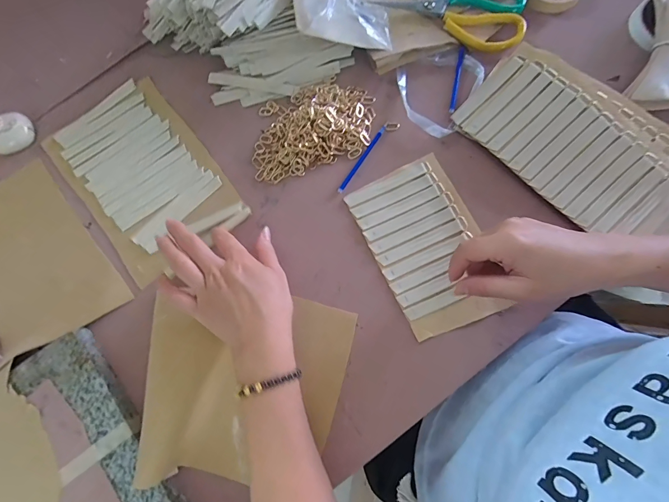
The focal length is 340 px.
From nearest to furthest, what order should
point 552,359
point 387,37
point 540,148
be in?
point 552,359 → point 540,148 → point 387,37

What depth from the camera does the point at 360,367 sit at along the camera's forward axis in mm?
351

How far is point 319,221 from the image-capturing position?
0.39m

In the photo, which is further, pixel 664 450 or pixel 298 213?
pixel 298 213

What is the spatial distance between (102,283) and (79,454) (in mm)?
166

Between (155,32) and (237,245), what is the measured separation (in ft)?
0.96

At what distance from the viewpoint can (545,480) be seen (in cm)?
22.4

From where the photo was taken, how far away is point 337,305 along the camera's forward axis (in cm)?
36.5

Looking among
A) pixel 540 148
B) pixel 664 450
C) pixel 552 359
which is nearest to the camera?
pixel 664 450

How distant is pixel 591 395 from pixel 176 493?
369mm

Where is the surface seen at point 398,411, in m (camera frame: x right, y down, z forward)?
(0.064, 0.162, 0.340)

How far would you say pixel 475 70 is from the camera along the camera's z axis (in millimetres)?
418

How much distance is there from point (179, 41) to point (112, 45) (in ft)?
0.32

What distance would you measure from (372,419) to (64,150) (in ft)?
1.55

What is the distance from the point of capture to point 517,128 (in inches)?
15.01

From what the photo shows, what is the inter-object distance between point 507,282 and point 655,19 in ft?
1.35

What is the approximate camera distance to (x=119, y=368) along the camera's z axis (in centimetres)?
35.6

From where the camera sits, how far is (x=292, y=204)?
39.2cm

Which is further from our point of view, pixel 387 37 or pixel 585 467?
pixel 387 37

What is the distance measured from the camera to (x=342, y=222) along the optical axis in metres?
0.38

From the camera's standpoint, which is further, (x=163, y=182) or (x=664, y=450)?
(x=163, y=182)

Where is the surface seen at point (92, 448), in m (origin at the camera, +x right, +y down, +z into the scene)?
(-0.226, 0.185, 0.316)

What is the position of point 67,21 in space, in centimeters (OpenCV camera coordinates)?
(-34.1, -29.4, 43.2)
